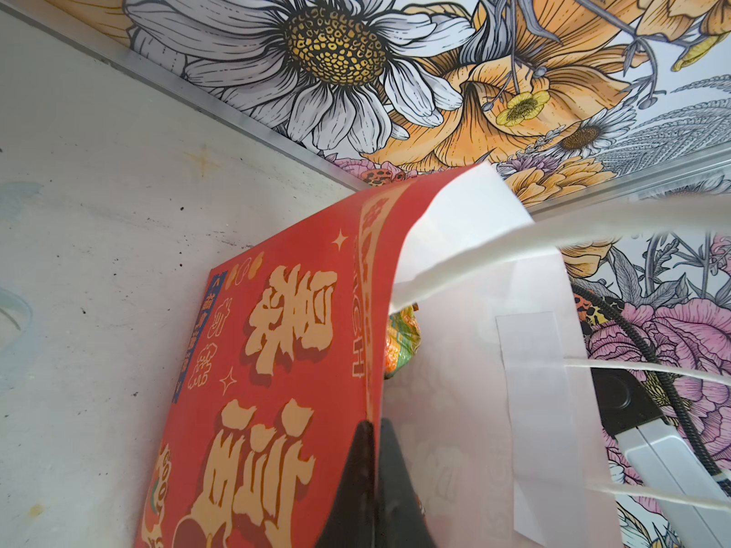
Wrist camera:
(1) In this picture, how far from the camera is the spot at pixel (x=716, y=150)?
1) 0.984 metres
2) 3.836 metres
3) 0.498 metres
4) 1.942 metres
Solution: 3) 0.498 metres
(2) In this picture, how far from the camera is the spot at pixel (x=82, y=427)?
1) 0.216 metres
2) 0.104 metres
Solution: 1) 0.216 metres
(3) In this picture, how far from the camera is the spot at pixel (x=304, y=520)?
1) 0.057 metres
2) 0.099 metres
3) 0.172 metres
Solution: 2) 0.099 metres
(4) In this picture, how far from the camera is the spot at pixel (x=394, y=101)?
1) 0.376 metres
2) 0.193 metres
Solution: 1) 0.376 metres
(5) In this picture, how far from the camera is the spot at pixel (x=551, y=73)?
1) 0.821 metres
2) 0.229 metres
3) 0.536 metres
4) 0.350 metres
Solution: 4) 0.350 metres
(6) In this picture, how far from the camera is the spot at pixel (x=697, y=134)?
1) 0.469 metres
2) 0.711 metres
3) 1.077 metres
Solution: 1) 0.469 metres
